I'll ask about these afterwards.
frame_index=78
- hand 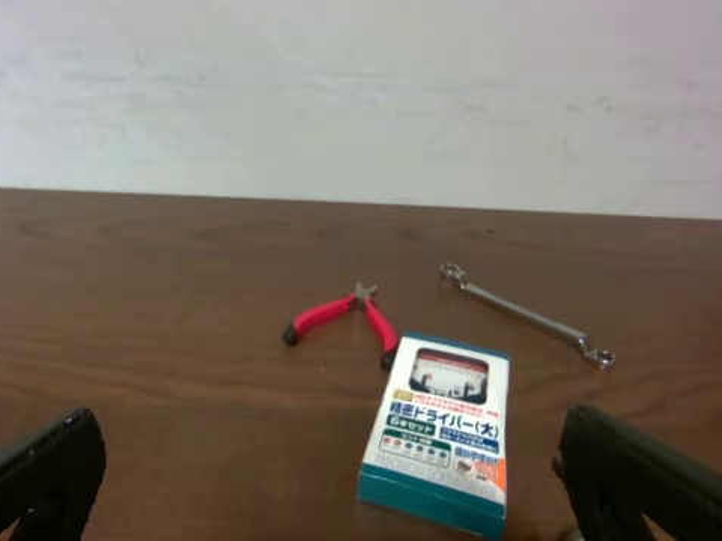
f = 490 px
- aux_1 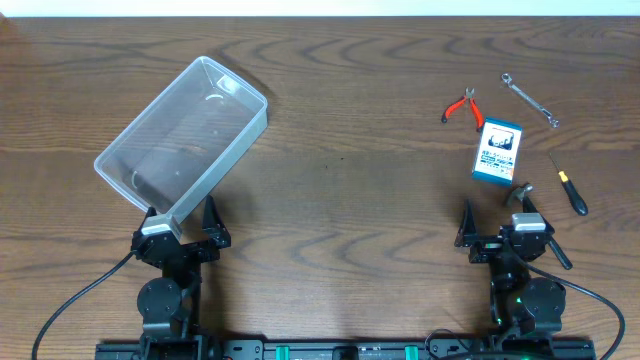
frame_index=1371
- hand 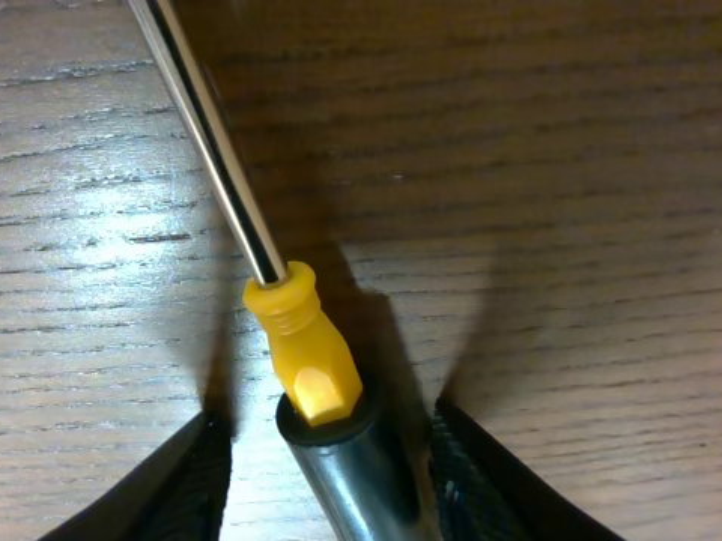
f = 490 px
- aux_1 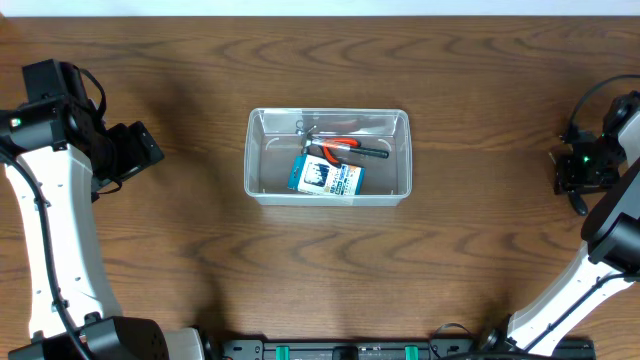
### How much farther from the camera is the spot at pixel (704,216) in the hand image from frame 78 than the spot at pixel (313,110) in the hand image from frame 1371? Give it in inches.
23.3

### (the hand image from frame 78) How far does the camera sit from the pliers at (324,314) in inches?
15.9

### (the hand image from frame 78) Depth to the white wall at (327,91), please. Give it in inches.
21.4

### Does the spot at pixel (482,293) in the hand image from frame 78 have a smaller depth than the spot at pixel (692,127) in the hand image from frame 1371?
No

